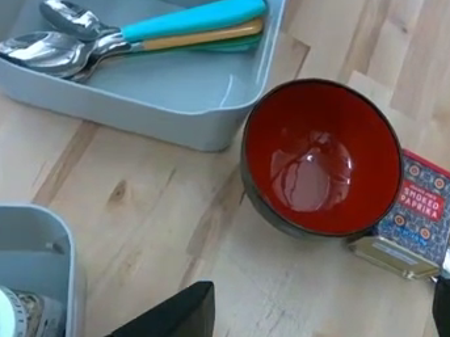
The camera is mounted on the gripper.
[INFO] the red bowl width: 11.1 cm.
